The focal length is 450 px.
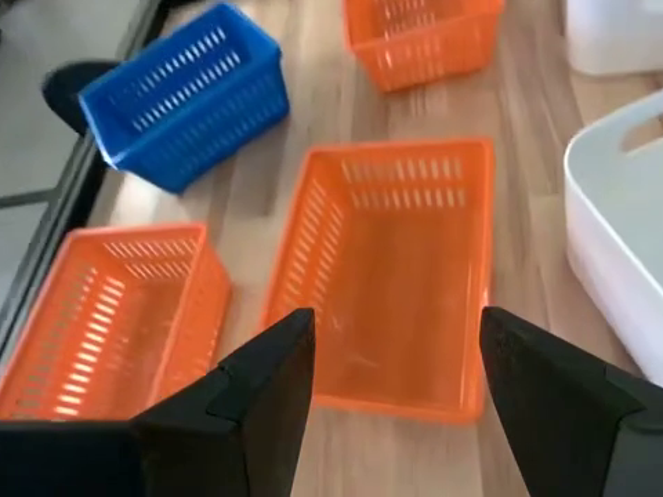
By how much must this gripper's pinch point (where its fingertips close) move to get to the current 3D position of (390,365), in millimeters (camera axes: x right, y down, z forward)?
(16, 48, 148)

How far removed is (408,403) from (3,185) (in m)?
2.501

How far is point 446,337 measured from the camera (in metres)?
0.253

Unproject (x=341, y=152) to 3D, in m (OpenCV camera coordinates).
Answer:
(0.007, -0.059, 0.276)

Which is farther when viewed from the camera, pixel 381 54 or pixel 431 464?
pixel 381 54

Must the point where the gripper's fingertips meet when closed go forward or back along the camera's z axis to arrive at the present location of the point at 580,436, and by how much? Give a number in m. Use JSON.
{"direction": "back", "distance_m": 0.044}

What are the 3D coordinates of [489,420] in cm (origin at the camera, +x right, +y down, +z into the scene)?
(8.2, 8.9, 22.5)

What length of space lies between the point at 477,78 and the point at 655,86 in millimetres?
123

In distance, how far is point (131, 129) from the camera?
1.374 feet

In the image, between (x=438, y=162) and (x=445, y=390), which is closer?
(x=445, y=390)

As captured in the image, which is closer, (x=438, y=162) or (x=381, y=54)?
(x=438, y=162)

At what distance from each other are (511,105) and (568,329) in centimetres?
17.3

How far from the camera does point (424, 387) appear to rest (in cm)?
24.4

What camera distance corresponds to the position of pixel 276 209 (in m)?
0.346

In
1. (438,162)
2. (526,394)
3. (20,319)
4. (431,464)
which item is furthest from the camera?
(20,319)

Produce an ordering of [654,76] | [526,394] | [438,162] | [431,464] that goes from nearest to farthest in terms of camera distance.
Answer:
1. [526,394]
2. [431,464]
3. [438,162]
4. [654,76]

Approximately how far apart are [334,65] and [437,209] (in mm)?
194

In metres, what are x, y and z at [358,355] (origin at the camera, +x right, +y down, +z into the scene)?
(0.016, 0.064, 0.266)

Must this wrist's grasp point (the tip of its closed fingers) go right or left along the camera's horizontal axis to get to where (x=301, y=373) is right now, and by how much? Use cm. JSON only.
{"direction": "left", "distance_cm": 2.4}

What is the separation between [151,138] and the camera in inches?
13.18

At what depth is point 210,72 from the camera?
422mm

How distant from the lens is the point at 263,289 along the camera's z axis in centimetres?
31.5

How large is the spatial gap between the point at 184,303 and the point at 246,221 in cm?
10.7

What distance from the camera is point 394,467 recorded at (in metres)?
0.230

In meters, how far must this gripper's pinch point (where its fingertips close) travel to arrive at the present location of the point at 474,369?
0.131

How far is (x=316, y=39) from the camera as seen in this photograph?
1.440 ft

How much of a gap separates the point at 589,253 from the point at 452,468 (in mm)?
127
